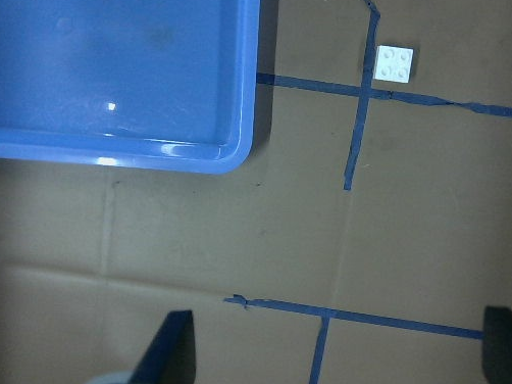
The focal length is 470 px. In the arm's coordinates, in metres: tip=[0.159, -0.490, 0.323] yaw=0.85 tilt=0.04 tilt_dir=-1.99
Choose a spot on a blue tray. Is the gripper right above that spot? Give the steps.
Blue tray: pixel (116, 9)
Where the gripper would land: (324, 171)
Error right in the picture ~ -0.205 m
Error up in the picture ~ 0.165 m
Picture right, in the arm's axes = (cos(yaw), sin(yaw)) = (cos(0.85), sin(0.85)) = (0.660, 0.751)
Picture up, in the arm's axes = (-sin(yaw), cos(yaw)) = (-0.751, 0.660)
Move = error right * picture right + error up * picture up = -0.205 * (0.660, 0.751) + 0.165 * (-0.751, 0.660) = (-0.259, -0.045) m
Goal = tip + move = (0.159, -0.490) + (-0.259, -0.045) = (-0.100, -0.535) m
Length of the move = sqrt((-0.259)**2 + (-0.045)**2) = 0.263 m
Lined up (within 0.02 m)? 0.263 >= 0.02, so no
